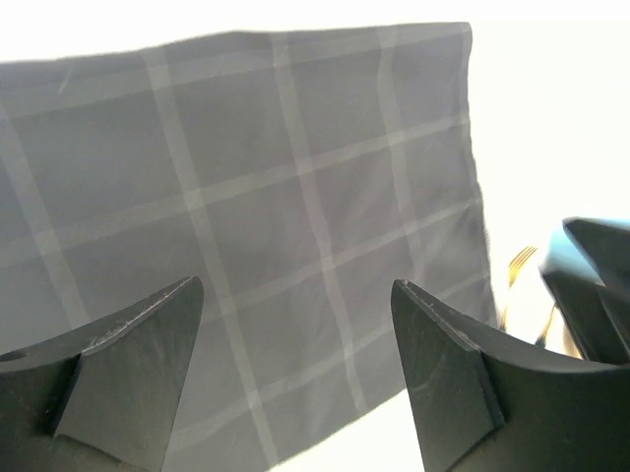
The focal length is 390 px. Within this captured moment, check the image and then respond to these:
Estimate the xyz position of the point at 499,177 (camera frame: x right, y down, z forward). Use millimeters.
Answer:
(218, -75, 440)

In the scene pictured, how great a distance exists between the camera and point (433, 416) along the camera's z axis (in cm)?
10.0

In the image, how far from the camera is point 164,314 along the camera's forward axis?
11.2 centimetres

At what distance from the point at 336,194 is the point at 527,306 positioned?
1.043 ft

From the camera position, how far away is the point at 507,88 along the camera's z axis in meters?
0.43

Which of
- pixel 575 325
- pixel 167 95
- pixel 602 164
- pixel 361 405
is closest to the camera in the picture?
pixel 575 325

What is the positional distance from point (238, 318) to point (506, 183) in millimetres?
343

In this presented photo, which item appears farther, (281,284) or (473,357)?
(281,284)

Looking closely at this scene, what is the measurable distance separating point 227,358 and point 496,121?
379 mm

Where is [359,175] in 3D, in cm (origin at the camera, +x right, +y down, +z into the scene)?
(4.5, -6.1, 35.2)

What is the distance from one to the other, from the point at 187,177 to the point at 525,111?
39.7cm

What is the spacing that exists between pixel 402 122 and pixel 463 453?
33.3 cm

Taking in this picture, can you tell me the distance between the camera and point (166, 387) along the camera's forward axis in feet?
0.38

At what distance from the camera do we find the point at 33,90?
9.35 inches

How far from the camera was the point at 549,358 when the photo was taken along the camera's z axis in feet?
0.24

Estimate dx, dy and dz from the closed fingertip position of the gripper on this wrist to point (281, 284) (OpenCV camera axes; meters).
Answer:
(-0.019, 0.019, 0.177)

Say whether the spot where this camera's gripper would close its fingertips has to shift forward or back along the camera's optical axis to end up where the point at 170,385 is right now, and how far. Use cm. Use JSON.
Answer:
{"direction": "back", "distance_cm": 3.0}

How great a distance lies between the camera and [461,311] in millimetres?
433

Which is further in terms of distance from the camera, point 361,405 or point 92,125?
point 361,405

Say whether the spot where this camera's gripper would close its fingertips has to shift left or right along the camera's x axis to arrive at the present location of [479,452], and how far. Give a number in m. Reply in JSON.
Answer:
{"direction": "right", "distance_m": 0.039}

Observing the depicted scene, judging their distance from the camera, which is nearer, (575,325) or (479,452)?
(479,452)

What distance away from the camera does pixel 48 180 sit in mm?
246

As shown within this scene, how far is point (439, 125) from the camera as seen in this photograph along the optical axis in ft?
1.28

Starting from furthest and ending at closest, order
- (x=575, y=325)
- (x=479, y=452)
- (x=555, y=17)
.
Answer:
1. (x=555, y=17)
2. (x=575, y=325)
3. (x=479, y=452)

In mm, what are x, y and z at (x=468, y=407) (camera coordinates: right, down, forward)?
(32, 34, 78)

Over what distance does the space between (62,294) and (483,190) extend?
1.352 feet

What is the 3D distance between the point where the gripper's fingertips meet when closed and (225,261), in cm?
16.6
